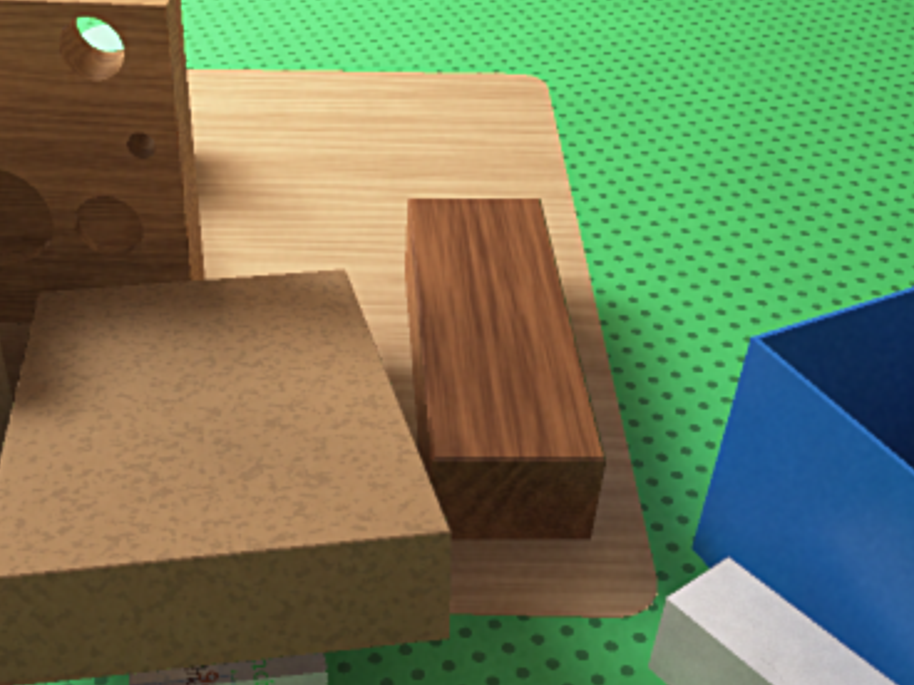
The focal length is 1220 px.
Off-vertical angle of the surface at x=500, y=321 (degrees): 90 deg
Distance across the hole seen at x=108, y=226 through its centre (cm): 3 centimeters
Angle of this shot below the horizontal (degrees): 37 deg
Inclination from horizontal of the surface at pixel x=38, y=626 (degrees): 77 deg
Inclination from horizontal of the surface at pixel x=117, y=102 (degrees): 90 deg
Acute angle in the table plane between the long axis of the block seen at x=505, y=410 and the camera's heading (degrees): 7 deg
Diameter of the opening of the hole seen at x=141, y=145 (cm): 1 centimeter
